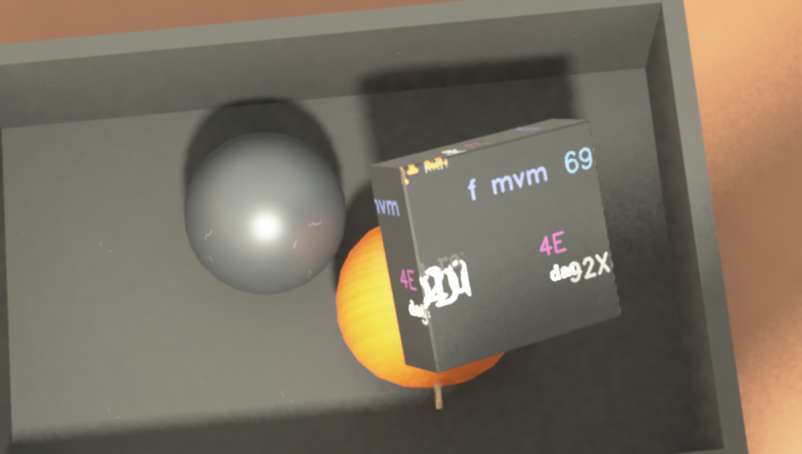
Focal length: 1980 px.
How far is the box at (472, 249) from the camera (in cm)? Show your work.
Physical size ≈ 8.7 cm
Edges: (386, 266), (605, 225)
Size in the image = sqrt((605 - 386)^2 + (266 - 225)^2) = 223 px
Distance = focal length * physical size / size in the image = 1980 * 8.7 / 223 = 77.2 cm
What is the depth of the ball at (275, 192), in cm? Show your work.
Physical size ≈ 6.5 cm
Edges: (229, 285), (301, 141)
Size in the image = sqrt((301 - 229)^2 + (285 - 141)^2) = 161 px
Distance = focal length * physical size / size in the image = 1980 * 6.5 / 161 = 79.9 cm
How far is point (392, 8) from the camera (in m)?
0.799
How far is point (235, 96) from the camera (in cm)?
85.4
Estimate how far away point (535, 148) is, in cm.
74.3
